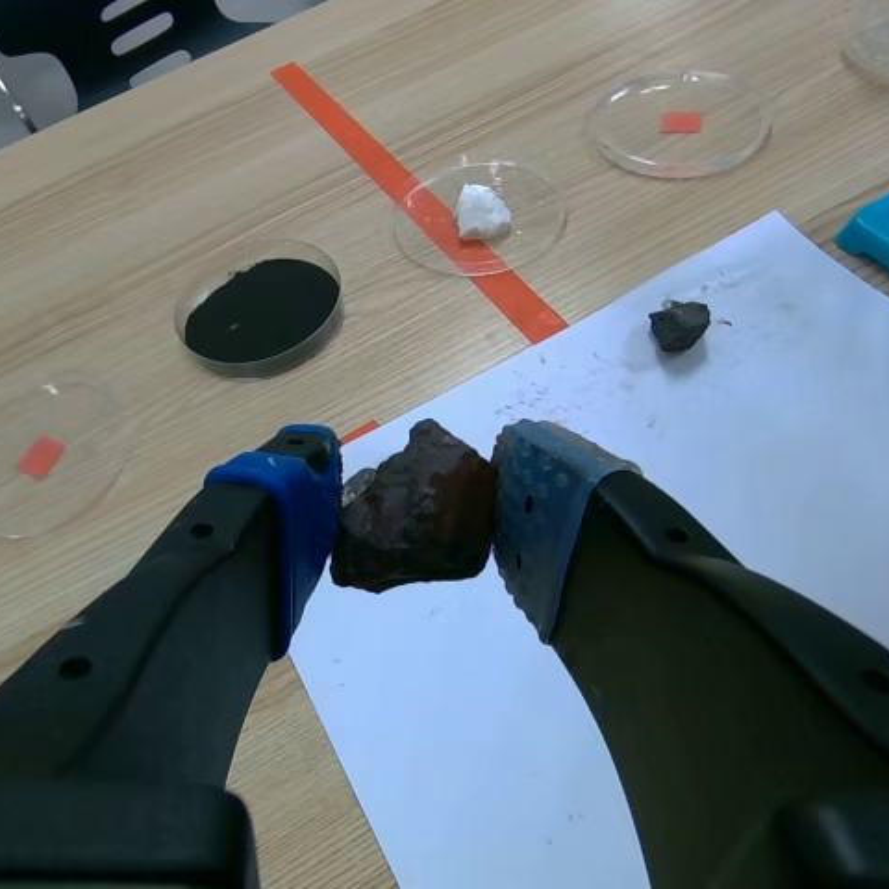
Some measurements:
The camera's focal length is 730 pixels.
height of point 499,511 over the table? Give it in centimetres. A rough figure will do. Its height is 13 cm.
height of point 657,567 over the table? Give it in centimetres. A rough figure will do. Its height is 17 cm.
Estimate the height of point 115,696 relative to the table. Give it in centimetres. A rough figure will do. Its height is 20 cm.
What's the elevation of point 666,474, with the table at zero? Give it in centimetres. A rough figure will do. Its height is 0 cm.
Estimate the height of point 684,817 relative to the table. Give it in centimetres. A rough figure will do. It's 16 cm up.
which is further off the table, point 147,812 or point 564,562 It's point 147,812.
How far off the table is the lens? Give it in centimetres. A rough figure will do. It's 26 cm up.
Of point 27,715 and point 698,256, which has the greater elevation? It's point 27,715.
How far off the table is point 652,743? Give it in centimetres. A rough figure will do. Its height is 15 cm.
